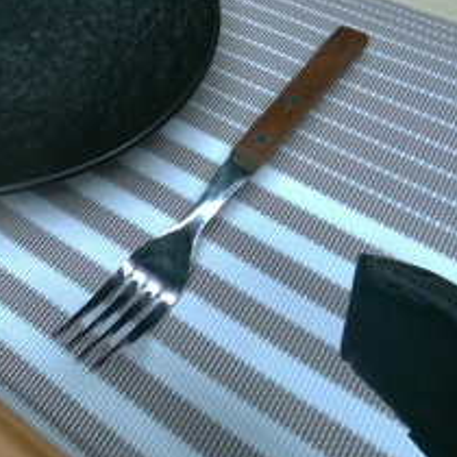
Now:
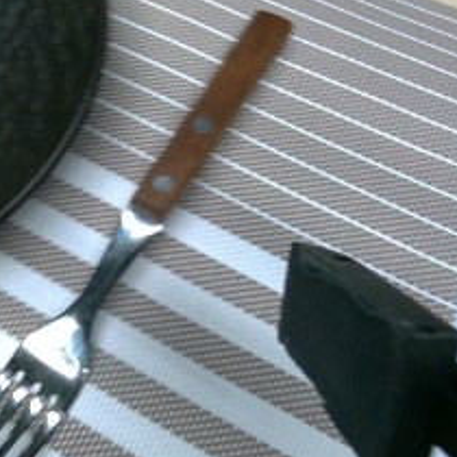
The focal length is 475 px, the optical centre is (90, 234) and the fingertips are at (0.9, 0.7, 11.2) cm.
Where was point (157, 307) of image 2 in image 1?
[249, 238]
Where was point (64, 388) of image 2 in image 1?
[165, 292]
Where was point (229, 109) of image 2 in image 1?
[315, 94]
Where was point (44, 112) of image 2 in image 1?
[166, 80]
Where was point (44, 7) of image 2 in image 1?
[167, 12]
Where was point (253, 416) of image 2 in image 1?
[331, 330]
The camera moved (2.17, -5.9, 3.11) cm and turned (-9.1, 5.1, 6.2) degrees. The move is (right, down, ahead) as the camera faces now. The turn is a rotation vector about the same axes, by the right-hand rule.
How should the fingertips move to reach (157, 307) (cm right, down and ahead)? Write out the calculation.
Same point in image 1: (249, 238)
Lens distortion: small
With the camera's turn undone = (249, 238) rotated by (9.1, -5.1, -6.2) degrees = (201, 148)
Parallax in y = 148 - 307 = -159 px
Pixels from centre = 148 - 234 = -86 px
Depth = (focal length * move down - pixels from centre * move ahead) / parallax = (475 * (-5.9) - (-86) * 3.11) / (-159) = (-2802.5 - (-267.46)) / (-159) = -2535.04 / (-159) = 15.9 cm
Right of the camera = (x - centre x) * depth / focal length = (157 - 90) * 15.9 / 475 = 2.2 cm
Down from the camera = (y - centre y) * depth / focal length = (307 - 234) * 15.9 / 475 = 2.4 cm
From the fingertips = (right, down, depth) - fingertips = (2.2, 2.4, 15.9) - (0.9, 0.7, 11.2) = (1.3, 1.7, 4.7) cm
Would the fingertips close on that exact spot? no
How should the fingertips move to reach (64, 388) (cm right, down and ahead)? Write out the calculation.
Same point in image 1: (165, 292)
Lens distortion: small
With the camera's turn undone = (165, 292) rotated by (9.1, -5.1, -6.2) degrees = (124, 210)
Parallax in y = 210 - 388 = -178 px
Pixels from centre = 210 - 234 = -24 px
Depth = (focal length * move down - pixels from centre * move ahead) / parallax = (475 * (-5.9) - (-24) * 3.11) / (-178) = (-2802.5 - (-74.64)) / (-178) = -2727.86 / (-178) = 15.3 cm
Right of the camera = (x - centre x) * depth / focal length = (64 - 90) * 15.3 / 475 = -0.8 cm
Down from the camera = (y - centre y) * depth / focal length = (388 - 234) * 15.3 / 475 = 5.0 cm
From the fingertips = (right, down, depth) - fingertips = (-0.8, 5.0, 15.3) - (0.9, 0.7, 11.2) = (-1.7, 4.3, 4.1) cm
Would the fingertips close on that exact spot? no
